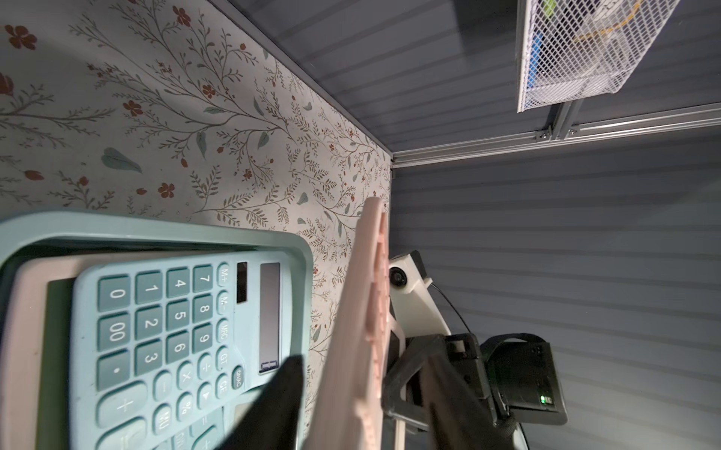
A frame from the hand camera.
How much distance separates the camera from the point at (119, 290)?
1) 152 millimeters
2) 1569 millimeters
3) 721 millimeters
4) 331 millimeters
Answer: 1)
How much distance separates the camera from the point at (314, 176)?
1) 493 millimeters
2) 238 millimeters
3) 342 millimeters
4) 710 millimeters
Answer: 1)
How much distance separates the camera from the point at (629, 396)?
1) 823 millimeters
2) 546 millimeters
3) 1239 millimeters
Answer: 2)
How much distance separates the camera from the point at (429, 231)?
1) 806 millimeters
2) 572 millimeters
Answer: 1)
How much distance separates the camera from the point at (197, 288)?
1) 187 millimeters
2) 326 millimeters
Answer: 1)
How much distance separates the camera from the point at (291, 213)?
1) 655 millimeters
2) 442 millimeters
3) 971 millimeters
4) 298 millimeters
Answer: 2)
